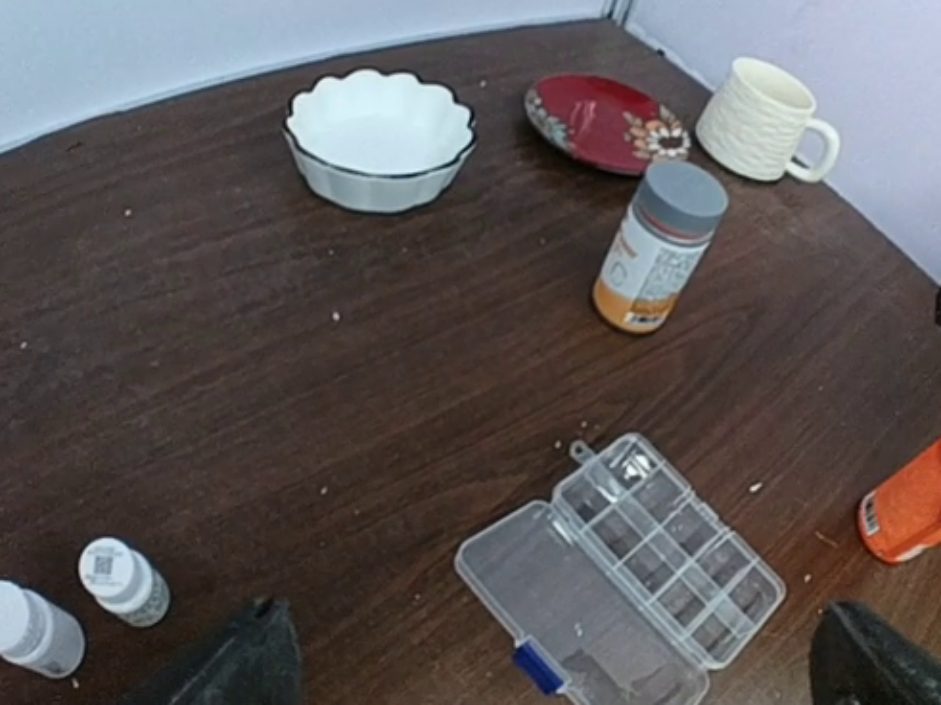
the orange bottle at pixel (901, 514) sideways distance from gripper: Right 20.5 centimeters.
the white bowl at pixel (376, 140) horizontal side vs hand: Left.
forward distance from fingertips along the gripper's pointing direction to the orange bottle at pixel (901, 514): 19.1 centimeters.
the white bowl ahead of fingertips along the approach axis: 42.1 centimeters.
